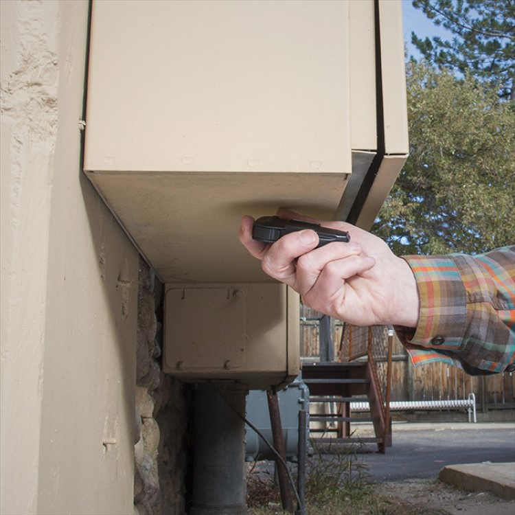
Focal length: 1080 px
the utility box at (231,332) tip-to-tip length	0.23m
